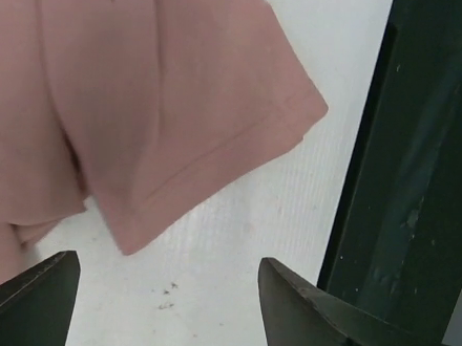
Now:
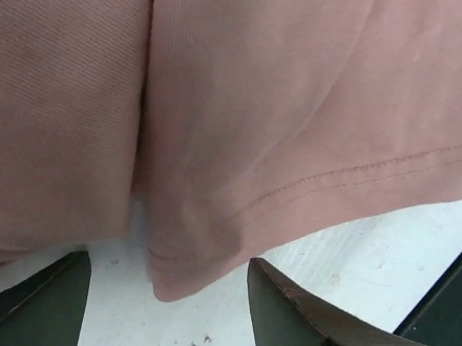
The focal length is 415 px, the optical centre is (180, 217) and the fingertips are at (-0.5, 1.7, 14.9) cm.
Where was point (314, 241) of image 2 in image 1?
[215, 202]
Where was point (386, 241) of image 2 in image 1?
[273, 192]
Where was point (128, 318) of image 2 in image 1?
[115, 276]
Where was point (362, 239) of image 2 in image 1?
[253, 194]
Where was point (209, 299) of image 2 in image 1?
[162, 255]
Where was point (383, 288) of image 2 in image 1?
[292, 229]
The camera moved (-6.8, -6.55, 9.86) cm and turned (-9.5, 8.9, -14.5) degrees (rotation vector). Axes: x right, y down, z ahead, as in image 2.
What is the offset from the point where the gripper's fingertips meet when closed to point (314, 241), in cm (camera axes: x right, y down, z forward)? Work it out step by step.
Match in image 1: (215, 202)
Lens distortion: small
Without the rotation = (215, 202) rotated by (9.5, -8.9, 14.5) degrees = (162, 134)
Disparity in x = 162 - 314 = -152 px
Pixels from centre = 162 - 180 = -18 px
Depth = (focal length * move right - pixels from centre * move ahead) / disparity = (415 * (-6.8) - (-18) * 9.86) / (-152) = (-2822 - (-177.48)) / (-152) = -2644.52 / (-152) = 17.4 cm
Right of the camera = (x - centre x) * depth / focal length = (314 - 180) * 17.4 / 415 = 5.6 cm
Down from the camera = (y - centre y) * depth / focal length = (241 - 217) * 17.4 / 415 = 1.0 cm
From the fingertips = (right, down, depth) - fingertips = (5.6, 1.0, 17.4) - (-0.5, 1.7, 14.9) = (6.1, -0.7, 2.5) cm
Between the fingers? no
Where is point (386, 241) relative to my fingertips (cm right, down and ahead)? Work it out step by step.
Match in image 1: (273, 192)
Lens distortion: small
Without the rotation = (273, 192) rotated by (9.5, -8.9, 14.5) degrees = (221, 140)
Disparity in x = 221 - 386 = -165 px
Pixels from centre = 221 - 180 = 41 px
Depth = (focal length * move right - pixels from centre * move ahead) / disparity = (415 * (-6.8) - 41 * 9.86) / (-165) = (-2822 - 404.26) / (-165) = -3226.26 / (-165) = 19.6 cm
Right of the camera = (x - centre x) * depth / focal length = (386 - 180) * 19.6 / 415 = 9.7 cm
Down from the camera = (y - centre y) * depth / focal length = (241 - 217) * 19.6 / 415 = 1.1 cm
From the fingertips = (right, down, depth) - fingertips = (9.7, 1.1, 19.6) - (-0.5, 1.7, 14.9) = (10.2, -0.6, 4.7) cm
Between the fingers? no
